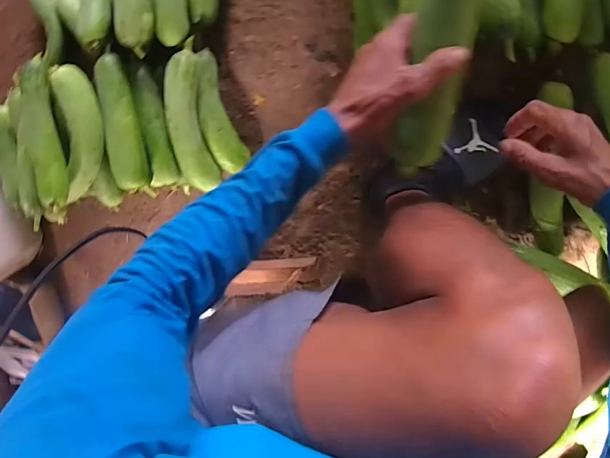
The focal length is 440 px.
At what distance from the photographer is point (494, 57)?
0.55m

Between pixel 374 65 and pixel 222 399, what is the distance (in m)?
0.32

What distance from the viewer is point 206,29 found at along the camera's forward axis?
619 millimetres

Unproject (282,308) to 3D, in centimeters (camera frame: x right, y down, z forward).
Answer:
(-2.1, 7.2, 39.5)

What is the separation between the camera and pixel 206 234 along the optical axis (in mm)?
340

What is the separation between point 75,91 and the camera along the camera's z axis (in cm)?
55.6

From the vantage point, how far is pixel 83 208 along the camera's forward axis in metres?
0.84

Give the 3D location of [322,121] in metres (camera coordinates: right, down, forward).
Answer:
(0.015, -0.090, 0.360)

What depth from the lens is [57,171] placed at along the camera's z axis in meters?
0.55

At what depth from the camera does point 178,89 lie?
23.46 inches

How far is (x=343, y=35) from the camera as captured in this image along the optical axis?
0.60 meters

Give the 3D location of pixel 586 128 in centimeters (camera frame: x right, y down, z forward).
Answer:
(24.6, -8.2, 31.4)

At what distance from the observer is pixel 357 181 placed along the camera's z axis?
0.68m
